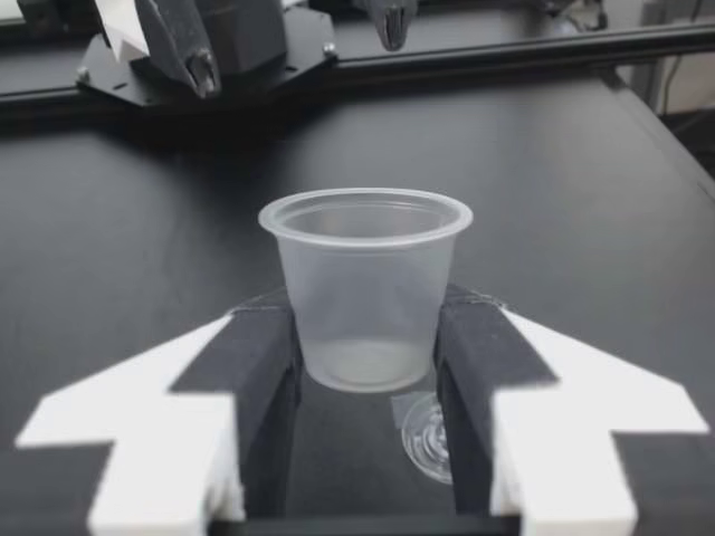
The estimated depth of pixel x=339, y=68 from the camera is 548 millimetres.
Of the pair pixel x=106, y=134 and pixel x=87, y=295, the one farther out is pixel x=106, y=134.
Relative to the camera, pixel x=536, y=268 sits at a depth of 373 millimetres.
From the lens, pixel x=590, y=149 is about 460 millimetres away.
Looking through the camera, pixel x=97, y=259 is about 402 millimetres away.
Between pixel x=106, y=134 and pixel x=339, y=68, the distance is 179 millimetres.
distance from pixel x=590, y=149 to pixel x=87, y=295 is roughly 316 millimetres
